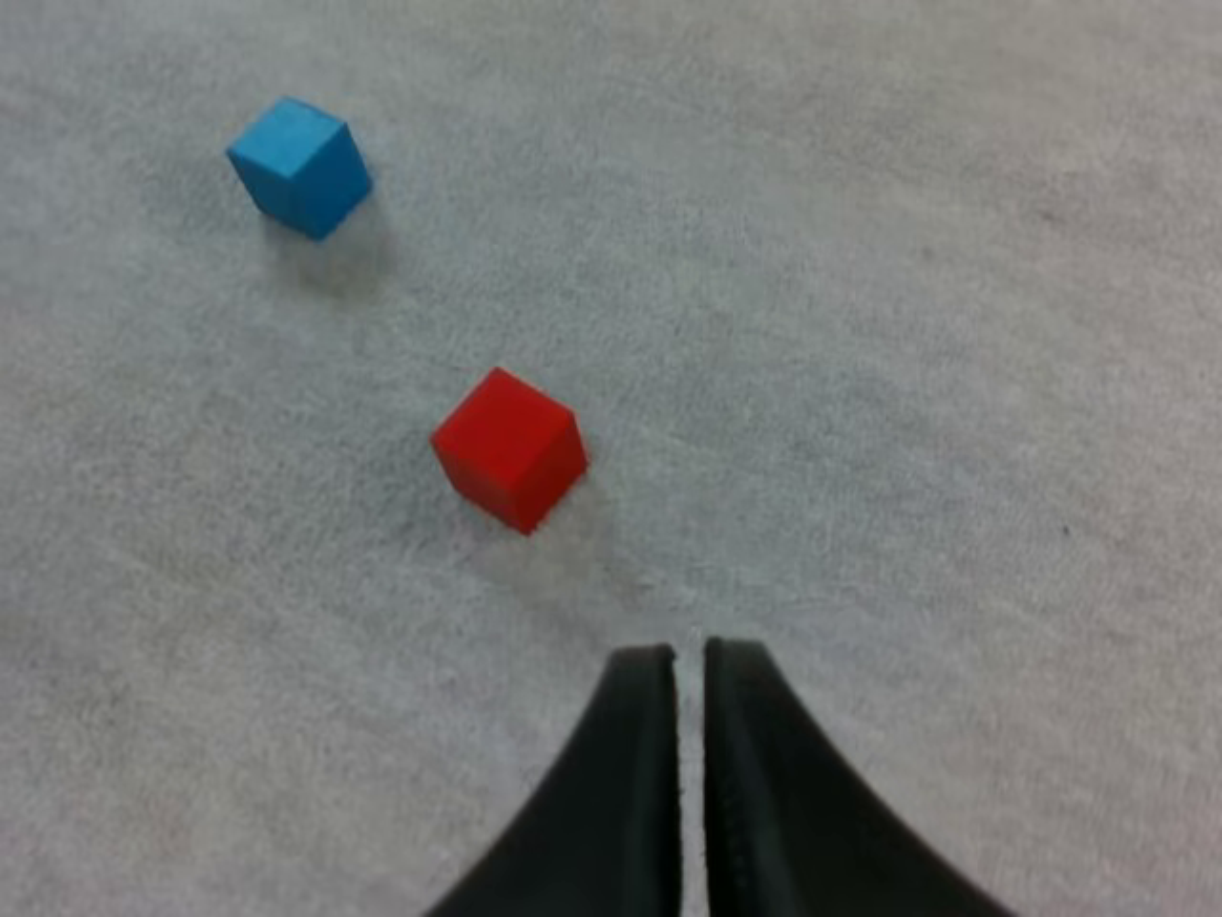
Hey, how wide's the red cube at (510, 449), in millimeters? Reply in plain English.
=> Side to side, the width of the red cube at (510, 449) is about 53 mm.
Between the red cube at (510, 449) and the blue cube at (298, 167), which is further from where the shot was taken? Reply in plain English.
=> Between the blue cube at (298, 167) and the red cube at (510, 449), the object deeper in the scene is the blue cube.
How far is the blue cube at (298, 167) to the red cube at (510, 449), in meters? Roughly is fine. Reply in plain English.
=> Taking depth into account, the blue cube at (298, 167) and the red cube at (510, 449) are 0.19 m apart.
